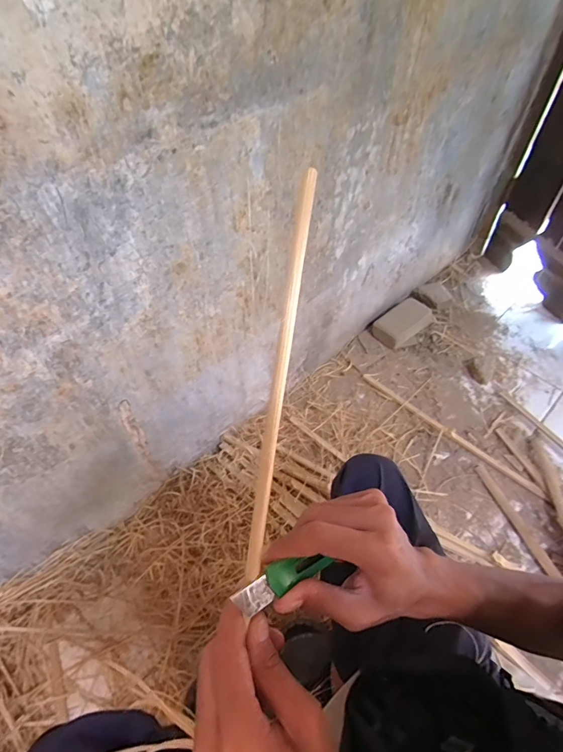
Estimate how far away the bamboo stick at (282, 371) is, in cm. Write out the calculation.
Endpoints: (310, 166), (249, 581)
True span ≈ 27.0 cm
Span in the image = √((310 − 249)² + (581 − 166)²) = 419 px
Focal length ≈ 400 px
Distance = focal length × true span / span in the image = 400 × 27.0 / 419 = 25.8 cm
